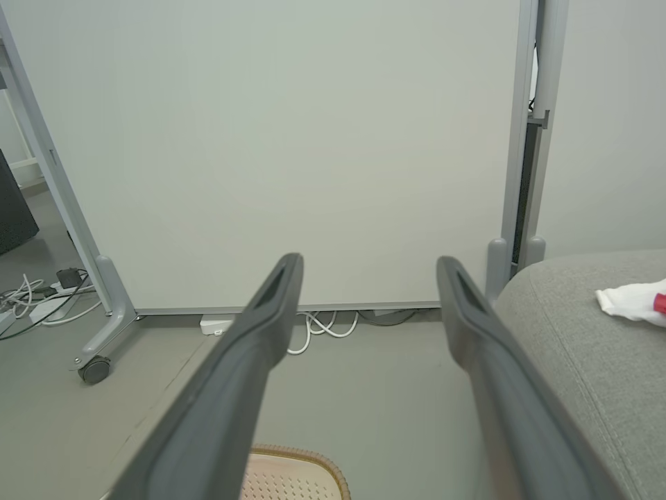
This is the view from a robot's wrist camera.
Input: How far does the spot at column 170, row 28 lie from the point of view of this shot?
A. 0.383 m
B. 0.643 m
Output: B
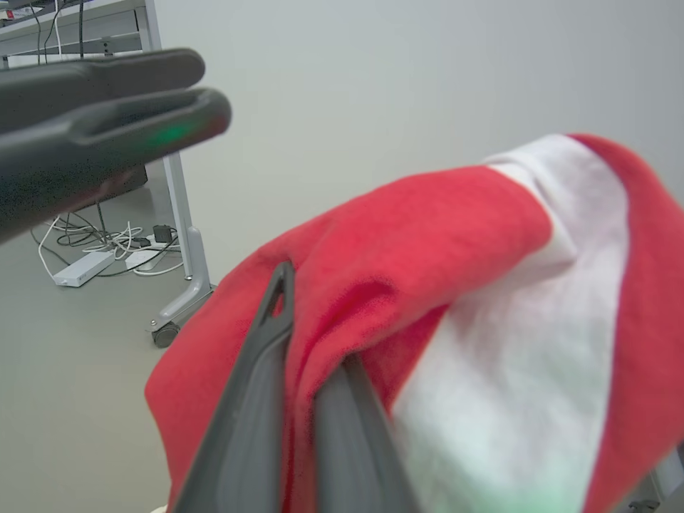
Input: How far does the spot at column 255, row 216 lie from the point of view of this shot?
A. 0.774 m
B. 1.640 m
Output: A
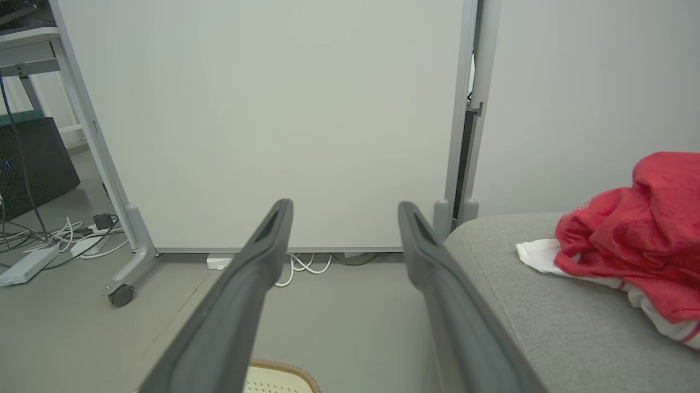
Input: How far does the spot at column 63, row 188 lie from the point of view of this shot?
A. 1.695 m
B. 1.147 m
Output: A
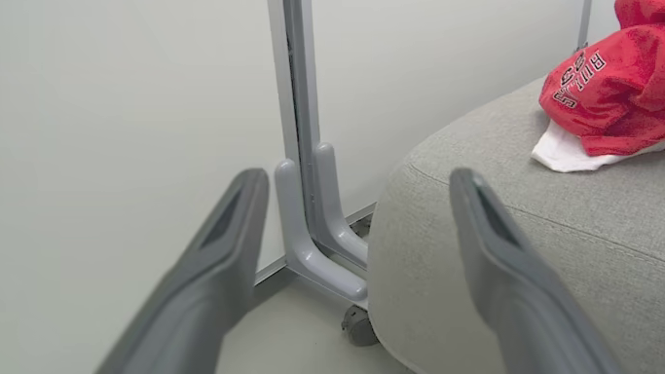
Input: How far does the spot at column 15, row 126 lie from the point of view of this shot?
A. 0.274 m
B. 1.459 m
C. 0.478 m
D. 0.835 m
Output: C
